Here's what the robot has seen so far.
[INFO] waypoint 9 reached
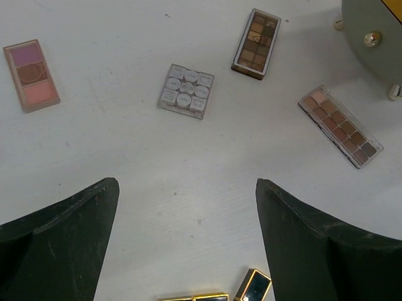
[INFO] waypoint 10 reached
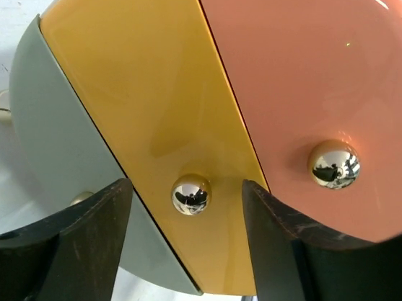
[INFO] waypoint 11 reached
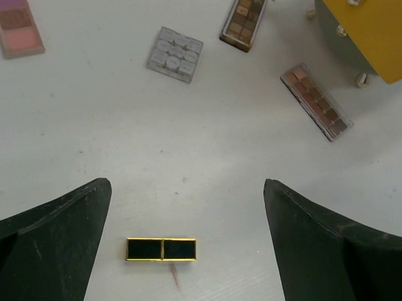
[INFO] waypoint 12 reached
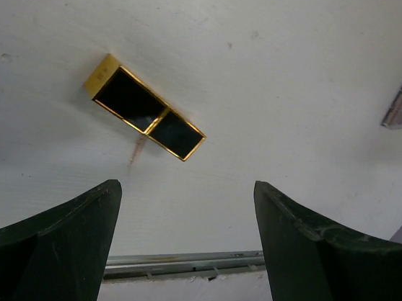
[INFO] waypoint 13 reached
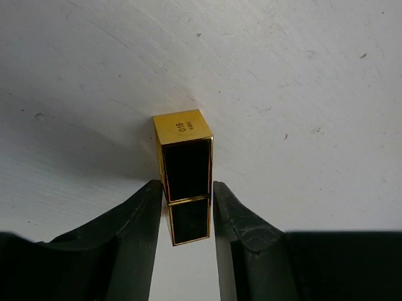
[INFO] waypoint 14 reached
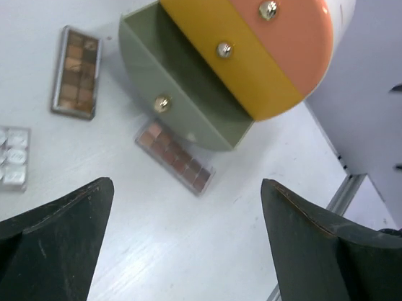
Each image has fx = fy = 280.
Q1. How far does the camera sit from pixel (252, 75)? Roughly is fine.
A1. 37 cm

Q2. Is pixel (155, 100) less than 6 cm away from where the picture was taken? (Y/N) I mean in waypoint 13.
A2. N

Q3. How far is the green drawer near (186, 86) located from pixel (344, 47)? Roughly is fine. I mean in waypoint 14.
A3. 47 cm

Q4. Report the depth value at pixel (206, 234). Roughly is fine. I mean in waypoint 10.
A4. 18 cm

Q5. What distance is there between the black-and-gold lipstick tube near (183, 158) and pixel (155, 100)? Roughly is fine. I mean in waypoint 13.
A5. 3 cm

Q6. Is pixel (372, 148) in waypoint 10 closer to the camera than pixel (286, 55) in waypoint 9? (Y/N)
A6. Y

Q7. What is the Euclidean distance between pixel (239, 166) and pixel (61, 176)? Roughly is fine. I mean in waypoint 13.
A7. 10 cm

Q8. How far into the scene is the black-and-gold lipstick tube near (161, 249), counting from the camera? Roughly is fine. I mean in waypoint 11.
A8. 30 cm

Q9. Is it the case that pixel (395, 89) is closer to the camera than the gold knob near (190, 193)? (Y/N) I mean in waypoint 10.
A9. Y

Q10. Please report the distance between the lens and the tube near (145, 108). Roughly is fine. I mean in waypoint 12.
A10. 16 cm

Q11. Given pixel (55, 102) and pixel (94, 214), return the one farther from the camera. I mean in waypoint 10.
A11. pixel (55, 102)

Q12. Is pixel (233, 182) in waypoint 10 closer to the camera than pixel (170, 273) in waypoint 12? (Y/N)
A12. Y

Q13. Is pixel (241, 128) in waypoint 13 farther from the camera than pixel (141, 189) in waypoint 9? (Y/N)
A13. N

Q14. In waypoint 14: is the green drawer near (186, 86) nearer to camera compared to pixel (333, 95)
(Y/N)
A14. Y

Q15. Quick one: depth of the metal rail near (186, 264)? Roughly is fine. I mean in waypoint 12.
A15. 31 cm

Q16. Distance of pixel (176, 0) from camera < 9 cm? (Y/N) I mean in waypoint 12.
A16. N

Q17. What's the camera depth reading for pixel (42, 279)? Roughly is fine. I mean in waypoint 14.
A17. 8 cm

